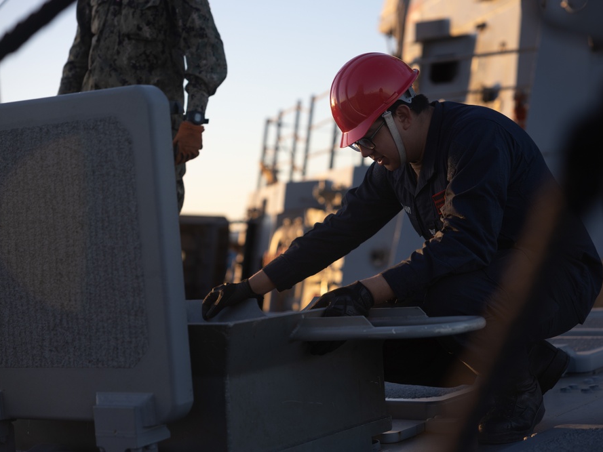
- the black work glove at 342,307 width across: 12 centimetres
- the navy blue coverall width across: 57 centimetres
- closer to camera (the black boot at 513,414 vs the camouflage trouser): the black boot
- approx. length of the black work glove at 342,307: 21 centimetres
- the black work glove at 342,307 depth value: 322 centimetres
